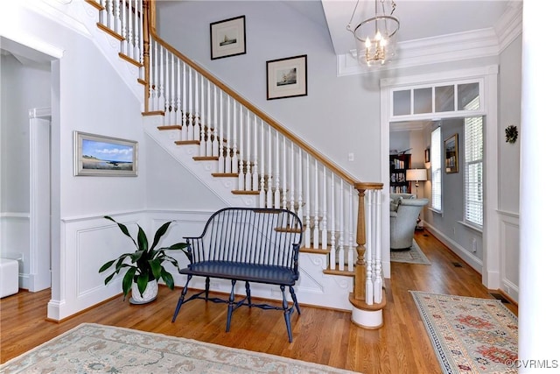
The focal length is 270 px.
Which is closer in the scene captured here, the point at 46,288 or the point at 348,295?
the point at 348,295

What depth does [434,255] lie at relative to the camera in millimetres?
4516

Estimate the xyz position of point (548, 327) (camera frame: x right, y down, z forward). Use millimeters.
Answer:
(946, 494, 951)

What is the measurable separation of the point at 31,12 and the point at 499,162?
475cm

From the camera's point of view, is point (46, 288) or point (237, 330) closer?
point (237, 330)

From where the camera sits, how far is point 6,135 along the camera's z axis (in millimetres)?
3266

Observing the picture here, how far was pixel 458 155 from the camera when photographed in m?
4.65

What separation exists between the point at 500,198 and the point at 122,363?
3871 mm

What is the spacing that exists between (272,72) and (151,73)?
1.62 meters

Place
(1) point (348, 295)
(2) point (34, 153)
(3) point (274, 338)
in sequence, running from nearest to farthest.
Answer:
1. (3) point (274, 338)
2. (1) point (348, 295)
3. (2) point (34, 153)

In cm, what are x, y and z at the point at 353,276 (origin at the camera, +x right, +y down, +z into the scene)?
(69, 84, 255)

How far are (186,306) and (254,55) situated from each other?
347 centimetres

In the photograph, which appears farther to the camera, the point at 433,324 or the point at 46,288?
the point at 46,288

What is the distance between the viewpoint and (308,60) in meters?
3.72

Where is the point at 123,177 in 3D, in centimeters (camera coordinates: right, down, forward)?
(-180, -11, 311)

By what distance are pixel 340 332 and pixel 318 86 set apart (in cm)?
295

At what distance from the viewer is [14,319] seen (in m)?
2.45

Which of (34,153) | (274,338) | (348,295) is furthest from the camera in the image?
(34,153)

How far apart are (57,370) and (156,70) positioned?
3174 mm

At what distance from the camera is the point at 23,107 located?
3.18 meters

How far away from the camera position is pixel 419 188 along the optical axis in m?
7.11

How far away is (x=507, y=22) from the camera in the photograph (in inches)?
107

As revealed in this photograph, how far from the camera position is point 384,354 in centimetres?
194
